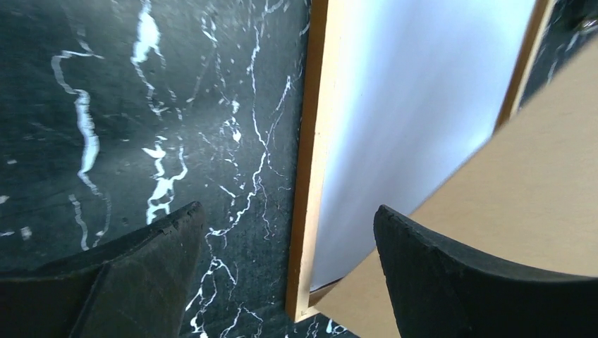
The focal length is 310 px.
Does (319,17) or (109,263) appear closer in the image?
(109,263)

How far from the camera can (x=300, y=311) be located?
12.24 inches

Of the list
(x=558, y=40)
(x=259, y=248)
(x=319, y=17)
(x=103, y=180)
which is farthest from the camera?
(x=558, y=40)

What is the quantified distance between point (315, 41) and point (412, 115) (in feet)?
0.508

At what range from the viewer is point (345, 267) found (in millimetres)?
359

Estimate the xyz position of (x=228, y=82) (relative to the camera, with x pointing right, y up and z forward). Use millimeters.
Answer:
(-45, 61, 208)

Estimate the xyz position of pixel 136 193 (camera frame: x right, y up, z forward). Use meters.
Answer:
(-0.105, -0.015, 0.202)

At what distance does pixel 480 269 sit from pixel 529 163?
0.147m

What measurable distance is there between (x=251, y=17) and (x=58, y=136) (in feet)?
0.446

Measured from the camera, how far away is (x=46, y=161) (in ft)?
0.554

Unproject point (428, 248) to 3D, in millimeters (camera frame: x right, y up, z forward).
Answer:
(40, -23, 90)

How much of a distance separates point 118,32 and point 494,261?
0.199 meters

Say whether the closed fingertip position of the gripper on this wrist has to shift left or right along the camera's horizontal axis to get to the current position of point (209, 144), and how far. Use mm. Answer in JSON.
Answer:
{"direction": "left", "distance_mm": 57}

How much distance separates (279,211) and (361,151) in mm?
102

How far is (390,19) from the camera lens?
0.262 meters

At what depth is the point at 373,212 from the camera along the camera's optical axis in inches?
13.75

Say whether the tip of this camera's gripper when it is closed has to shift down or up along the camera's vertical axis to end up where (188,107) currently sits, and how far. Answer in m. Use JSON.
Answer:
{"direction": "up", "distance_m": 0.060}

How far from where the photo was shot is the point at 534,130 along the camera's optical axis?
17.4 cm

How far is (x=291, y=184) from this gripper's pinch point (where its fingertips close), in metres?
0.121

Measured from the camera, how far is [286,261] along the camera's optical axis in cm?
30.2

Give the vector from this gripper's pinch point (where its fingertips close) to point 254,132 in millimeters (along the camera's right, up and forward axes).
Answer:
(-27, 48, 82)

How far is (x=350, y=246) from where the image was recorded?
13.75 inches

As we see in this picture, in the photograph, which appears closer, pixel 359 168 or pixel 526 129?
pixel 526 129

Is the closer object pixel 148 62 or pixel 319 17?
pixel 148 62

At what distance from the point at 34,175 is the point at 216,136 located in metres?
0.106

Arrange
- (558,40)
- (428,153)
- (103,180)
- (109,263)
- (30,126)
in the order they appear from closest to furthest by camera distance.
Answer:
(109,263) → (30,126) → (103,180) → (428,153) → (558,40)

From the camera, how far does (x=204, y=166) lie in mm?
220
